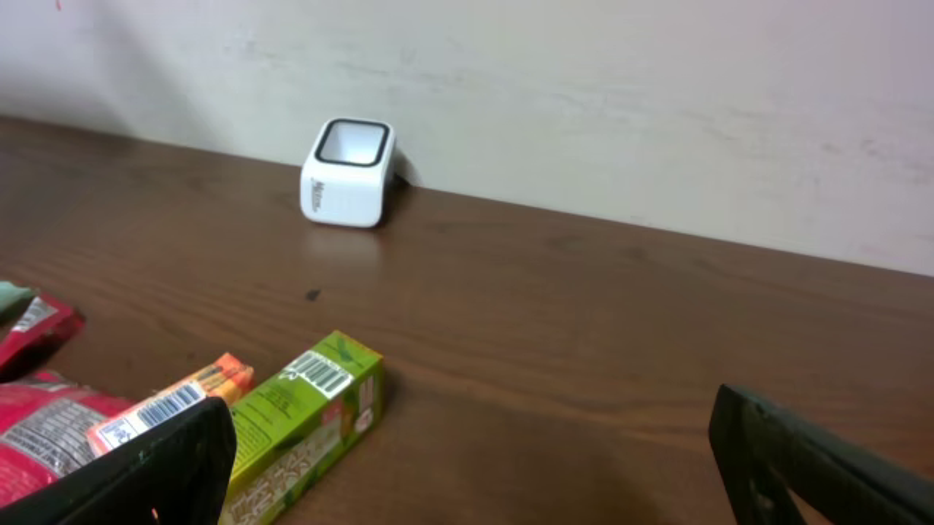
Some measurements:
[request] Would you say the green box @ (310, 413) is less than 3 in from the gripper's fingertips? Answer in JSON.
[reply] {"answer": false}
[request] Would you say the barcode @ (318, 371) is less than 3.9 in from the gripper's fingertips? Answer in JSON.
[reply] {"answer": false}
[request] Would you say the orange packet @ (222, 379) is less than 15 in from the gripper's fingertips? Answer in JSON.
[reply] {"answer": true}
